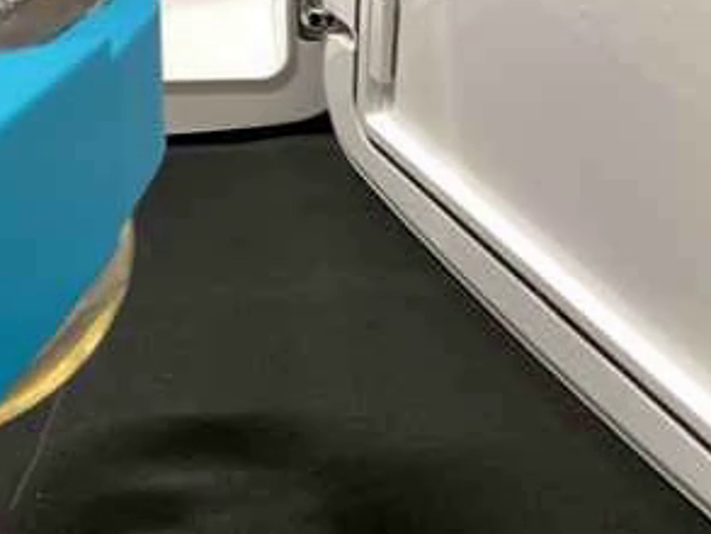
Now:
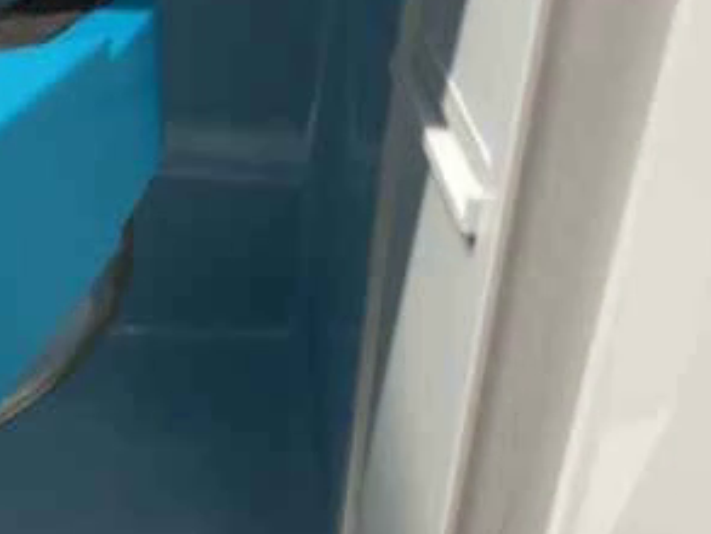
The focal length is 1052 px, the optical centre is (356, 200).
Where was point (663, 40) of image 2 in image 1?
out of view
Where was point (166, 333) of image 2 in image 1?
out of view
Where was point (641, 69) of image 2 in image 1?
out of view
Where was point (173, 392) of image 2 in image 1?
out of view
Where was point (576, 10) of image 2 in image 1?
out of view
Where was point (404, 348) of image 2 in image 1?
out of view
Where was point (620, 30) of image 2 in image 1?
out of view
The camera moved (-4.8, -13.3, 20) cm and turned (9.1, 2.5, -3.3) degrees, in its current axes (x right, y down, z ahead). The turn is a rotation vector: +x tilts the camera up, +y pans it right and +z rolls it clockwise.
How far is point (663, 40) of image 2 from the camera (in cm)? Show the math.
In image 1: out of view, so can't triangulate
Depth ≈ 12.9 cm
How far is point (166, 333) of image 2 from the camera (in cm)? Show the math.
In image 1: out of view, so can't triangulate
Depth ≈ 38.1 cm
